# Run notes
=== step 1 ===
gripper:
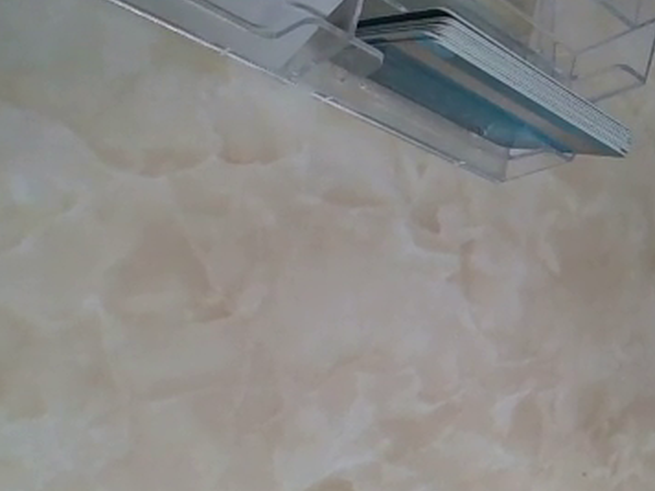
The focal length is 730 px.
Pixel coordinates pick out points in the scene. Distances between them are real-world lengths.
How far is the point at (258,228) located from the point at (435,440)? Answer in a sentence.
Going straight from the point at (258,228) to the point at (435,440) covers 4.1 inches.
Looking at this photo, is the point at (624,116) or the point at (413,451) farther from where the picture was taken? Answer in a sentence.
From the camera's viewpoint, the farther of the point at (624,116) and the point at (413,451) is the point at (624,116).
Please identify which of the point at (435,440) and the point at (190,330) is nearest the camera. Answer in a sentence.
Depth-wise, of the point at (435,440) and the point at (190,330), the nearer is the point at (190,330).
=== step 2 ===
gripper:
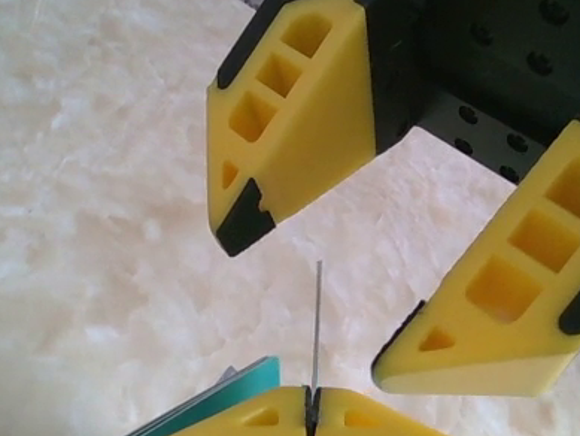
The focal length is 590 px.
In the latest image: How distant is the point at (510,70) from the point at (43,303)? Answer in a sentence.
The straight-line distance between the point at (43,303) and the point at (510,70) is 9.6 inches.
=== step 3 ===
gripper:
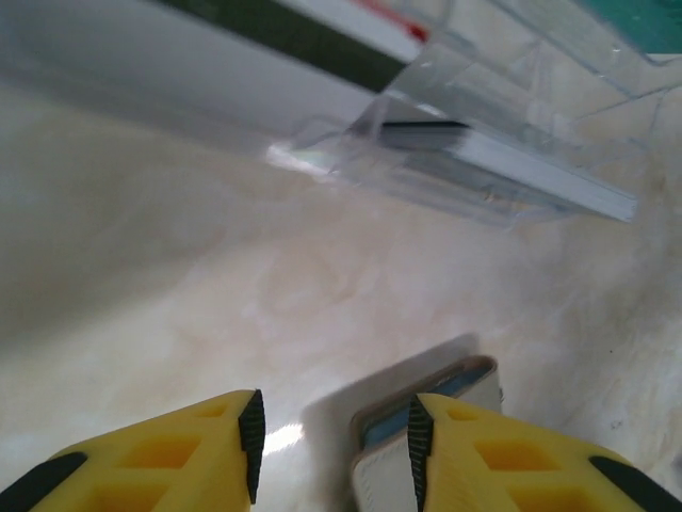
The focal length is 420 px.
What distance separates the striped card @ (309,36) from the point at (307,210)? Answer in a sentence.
The 3D distance between the striped card @ (309,36) and the point at (307,210) comes to 2.4 inches.
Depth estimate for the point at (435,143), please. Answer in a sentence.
The distance between the lens and the point at (435,143) is 4.2 inches.
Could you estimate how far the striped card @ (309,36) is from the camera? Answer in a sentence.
The camera is separated from the striped card @ (309,36) by 3.6 inches.
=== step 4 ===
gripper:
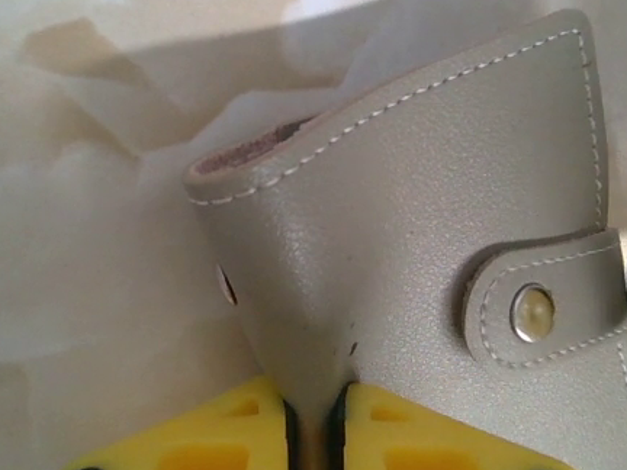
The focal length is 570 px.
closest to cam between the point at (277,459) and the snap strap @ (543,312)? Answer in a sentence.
Weighing the point at (277,459) against the snap strap @ (543,312) for camera distance, the nearer is the point at (277,459).
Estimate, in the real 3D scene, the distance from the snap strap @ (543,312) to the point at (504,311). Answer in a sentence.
The vector from the snap strap @ (543,312) to the point at (504,311) has a length of 0.4 inches.
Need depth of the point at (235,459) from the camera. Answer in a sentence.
In this image, the depth of the point at (235,459) is roughly 2.8 inches.
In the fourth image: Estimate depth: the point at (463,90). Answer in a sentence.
The camera sees the point at (463,90) at a depth of 3.3 inches.
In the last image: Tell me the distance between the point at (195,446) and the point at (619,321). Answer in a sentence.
The vector from the point at (195,446) to the point at (619,321) has a length of 3.3 inches.
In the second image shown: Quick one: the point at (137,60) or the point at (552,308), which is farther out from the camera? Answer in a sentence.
Of the point at (552,308) and the point at (137,60), the one sitting further away is the point at (137,60).
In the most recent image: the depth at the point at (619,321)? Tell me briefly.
The camera depth at the point at (619,321) is 4.4 inches.
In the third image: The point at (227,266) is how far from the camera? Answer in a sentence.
The distance from the camera to the point at (227,266) comes out to 5.2 inches.
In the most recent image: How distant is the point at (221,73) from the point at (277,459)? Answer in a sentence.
As the crow flies, the point at (277,459) to the point at (221,73) is 2.1 inches.
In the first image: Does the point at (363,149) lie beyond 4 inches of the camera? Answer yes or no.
Yes
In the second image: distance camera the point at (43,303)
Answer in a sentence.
In camera coordinates, the point at (43,303) has a depth of 11.5 inches.
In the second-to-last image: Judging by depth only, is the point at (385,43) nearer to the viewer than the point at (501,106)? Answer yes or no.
Yes
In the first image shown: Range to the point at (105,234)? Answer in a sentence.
As far as I can tell, the point at (105,234) is 7.4 inches from the camera.
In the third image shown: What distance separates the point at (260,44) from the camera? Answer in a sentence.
The point at (260,44) has a depth from the camera of 3.7 inches.
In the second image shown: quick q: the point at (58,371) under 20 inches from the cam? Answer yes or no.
Yes
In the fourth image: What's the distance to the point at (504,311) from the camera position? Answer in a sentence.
The range from the camera to the point at (504,311) is 3.8 inches.
